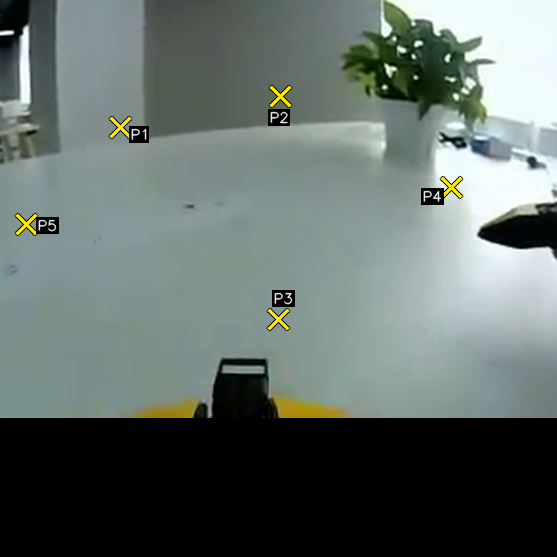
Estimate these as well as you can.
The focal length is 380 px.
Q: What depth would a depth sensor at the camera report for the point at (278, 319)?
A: 22 cm
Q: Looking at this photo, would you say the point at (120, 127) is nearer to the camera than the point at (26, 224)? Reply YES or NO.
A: NO
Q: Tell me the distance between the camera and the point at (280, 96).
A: 264 cm
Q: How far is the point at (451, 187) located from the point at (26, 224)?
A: 60 cm
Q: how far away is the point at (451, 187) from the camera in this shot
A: 57 cm
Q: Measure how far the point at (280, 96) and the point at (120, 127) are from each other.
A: 116 cm
